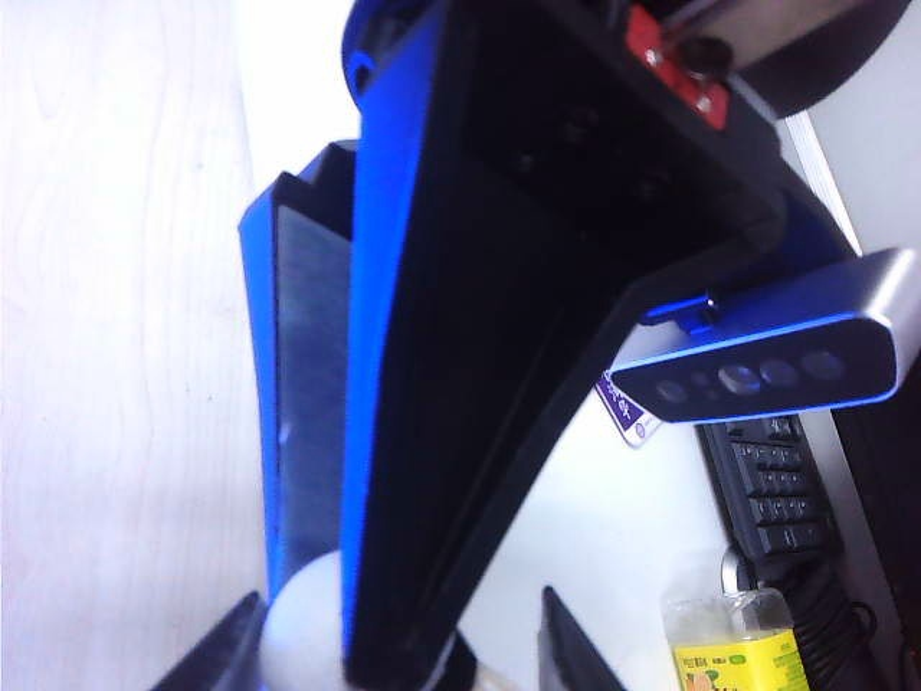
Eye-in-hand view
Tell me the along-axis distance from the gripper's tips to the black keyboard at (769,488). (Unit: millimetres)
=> 284 mm.
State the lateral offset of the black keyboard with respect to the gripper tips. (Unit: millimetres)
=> 215 mm to the right.
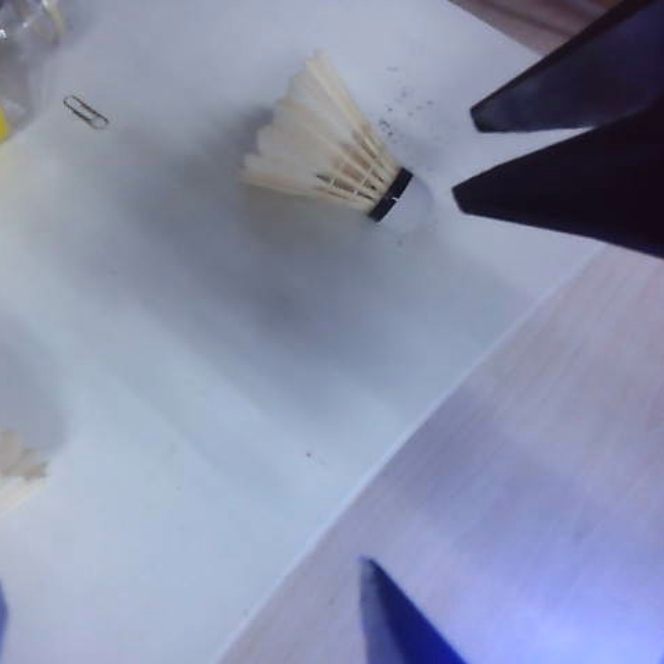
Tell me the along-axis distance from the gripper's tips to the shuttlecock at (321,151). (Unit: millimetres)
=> 211 mm.
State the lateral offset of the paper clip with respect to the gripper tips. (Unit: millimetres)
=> 78 mm to the left.
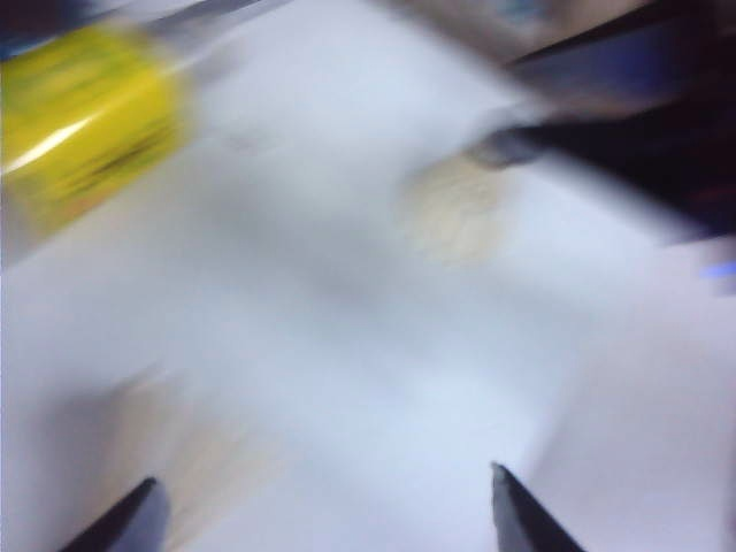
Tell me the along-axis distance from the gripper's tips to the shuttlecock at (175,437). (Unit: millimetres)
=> 85 mm.
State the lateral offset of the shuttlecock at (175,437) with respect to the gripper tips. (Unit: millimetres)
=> 72 mm to the left.
